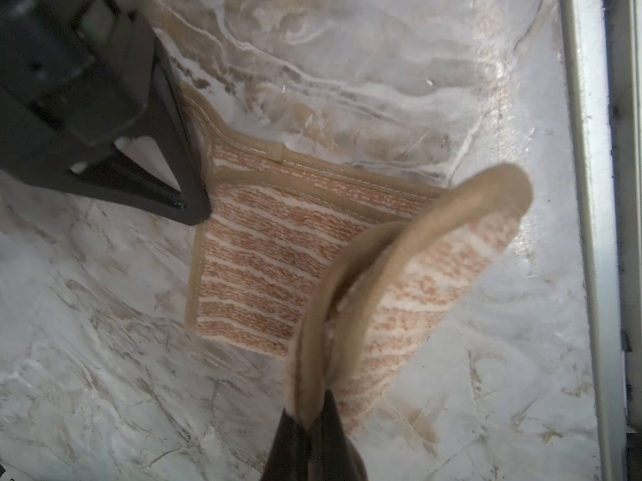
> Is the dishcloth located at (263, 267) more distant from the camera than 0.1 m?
Yes.
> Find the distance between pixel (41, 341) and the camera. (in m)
0.239 m.
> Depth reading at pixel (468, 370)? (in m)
0.166 m.
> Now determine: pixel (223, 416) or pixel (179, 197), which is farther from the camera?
Pixel (223, 416).
